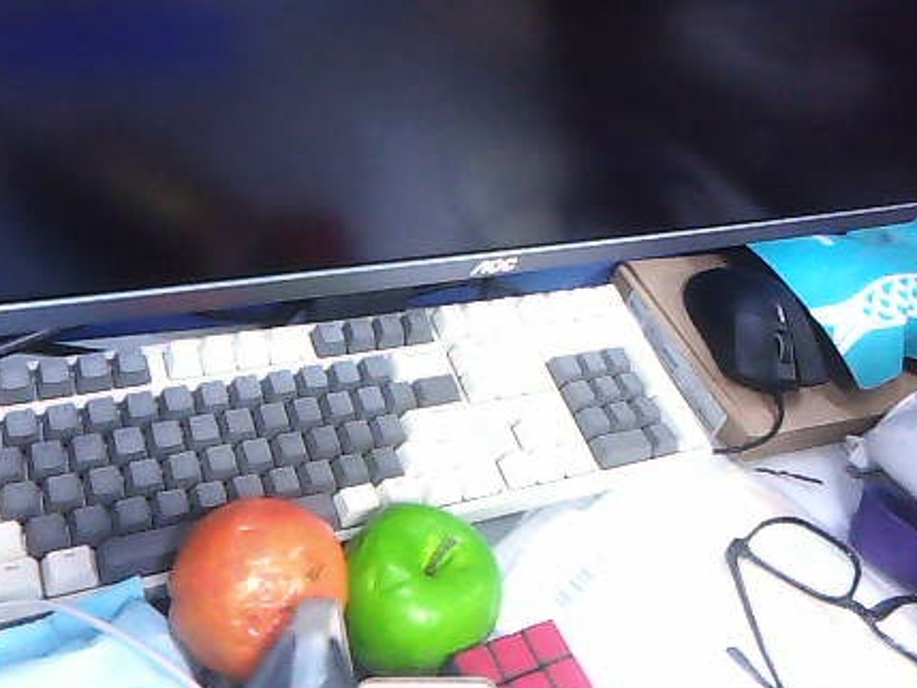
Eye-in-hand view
how wide is the can, more than 40 millimeters? Write 1 for yes and 0 for no. Don't guess: give "skip" if it isn't shown.
=> skip
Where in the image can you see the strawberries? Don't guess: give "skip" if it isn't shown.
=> skip
Point to a mouse, then give the depth in mm. Don't guess: give "skip" if it isn't shown.
=> [759, 327], 664 millimeters
